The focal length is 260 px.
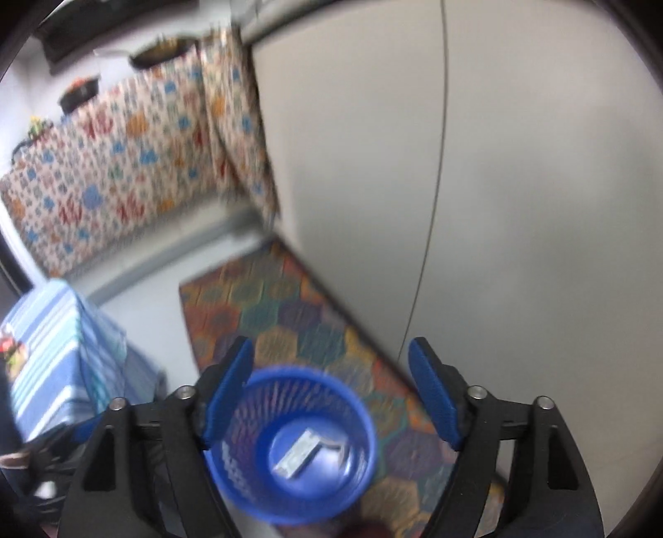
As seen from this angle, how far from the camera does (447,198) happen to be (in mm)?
236

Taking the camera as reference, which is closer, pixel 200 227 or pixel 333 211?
pixel 333 211

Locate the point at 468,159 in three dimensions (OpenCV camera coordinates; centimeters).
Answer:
(12.7, -10.4, 19.1)

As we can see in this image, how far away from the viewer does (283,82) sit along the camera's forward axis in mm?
384

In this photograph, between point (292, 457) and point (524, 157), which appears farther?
point (292, 457)

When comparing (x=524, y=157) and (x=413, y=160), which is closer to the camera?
(x=524, y=157)

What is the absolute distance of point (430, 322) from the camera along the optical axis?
35.6 cm

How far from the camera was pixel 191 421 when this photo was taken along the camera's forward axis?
6.0 centimetres

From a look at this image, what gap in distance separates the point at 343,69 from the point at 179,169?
0.754 m

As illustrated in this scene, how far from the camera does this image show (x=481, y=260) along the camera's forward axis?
0.757 ft

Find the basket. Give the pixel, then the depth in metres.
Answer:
(290, 447), 0.441 metres

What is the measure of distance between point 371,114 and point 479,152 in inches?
5.74

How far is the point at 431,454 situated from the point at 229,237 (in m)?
1.095

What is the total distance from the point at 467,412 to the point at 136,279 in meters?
1.223

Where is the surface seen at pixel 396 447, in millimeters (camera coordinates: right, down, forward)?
(148, 385, 454)

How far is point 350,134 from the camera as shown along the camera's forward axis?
0.317m

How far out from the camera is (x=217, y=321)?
75.2 centimetres

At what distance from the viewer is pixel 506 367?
24.4 centimetres
